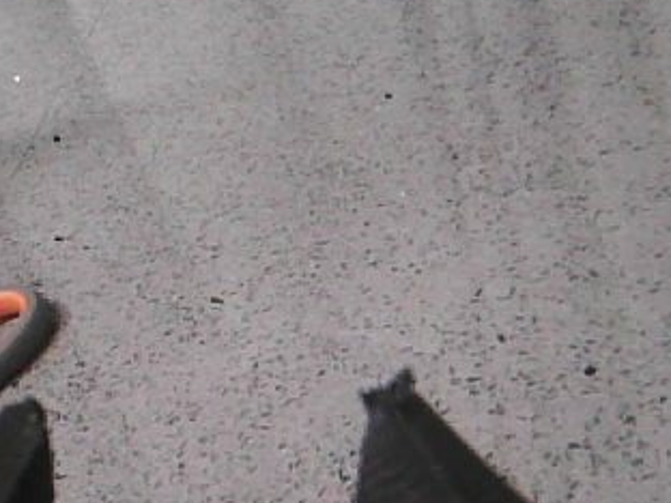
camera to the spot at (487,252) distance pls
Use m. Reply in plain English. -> The spot at (487,252) sits about 0.340 m away.
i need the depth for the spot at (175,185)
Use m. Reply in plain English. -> 0.429 m.
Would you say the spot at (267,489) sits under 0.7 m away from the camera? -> yes
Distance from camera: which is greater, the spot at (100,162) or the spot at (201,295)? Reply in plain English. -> Looks like the spot at (100,162).
